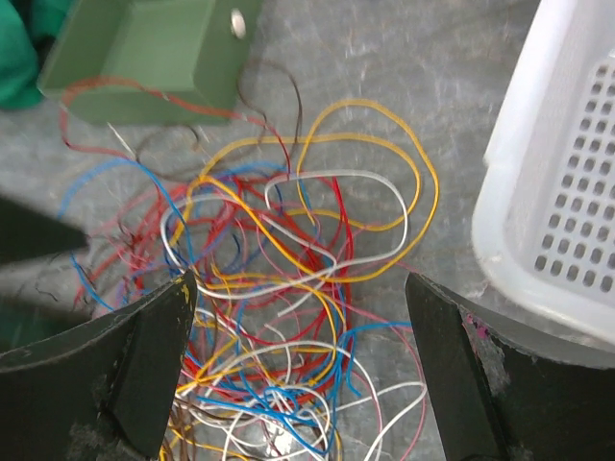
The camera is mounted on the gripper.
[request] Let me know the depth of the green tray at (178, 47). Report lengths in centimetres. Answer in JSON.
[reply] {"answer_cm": 42.9}
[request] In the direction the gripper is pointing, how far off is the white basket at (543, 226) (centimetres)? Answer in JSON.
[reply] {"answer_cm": 8.7}
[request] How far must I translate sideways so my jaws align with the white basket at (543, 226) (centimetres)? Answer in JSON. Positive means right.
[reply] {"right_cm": 16.7}
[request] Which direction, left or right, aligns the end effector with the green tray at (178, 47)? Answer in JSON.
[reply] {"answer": "left"}
